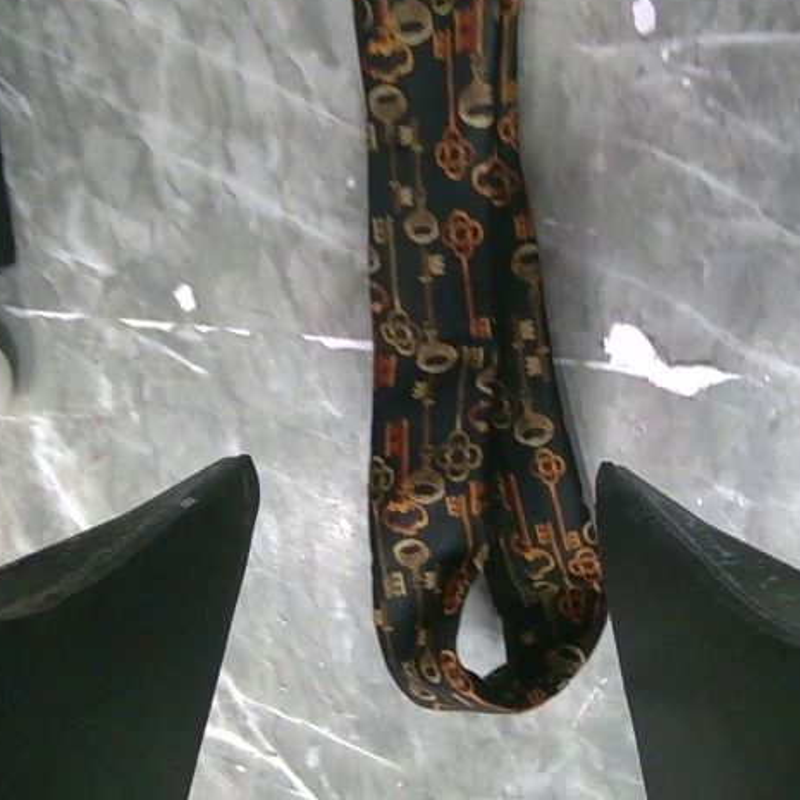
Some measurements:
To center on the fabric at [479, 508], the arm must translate right.
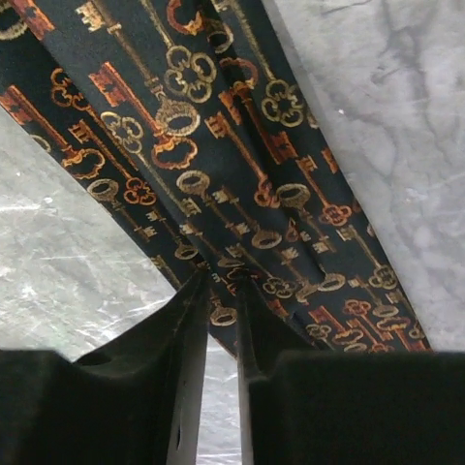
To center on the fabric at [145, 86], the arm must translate left.
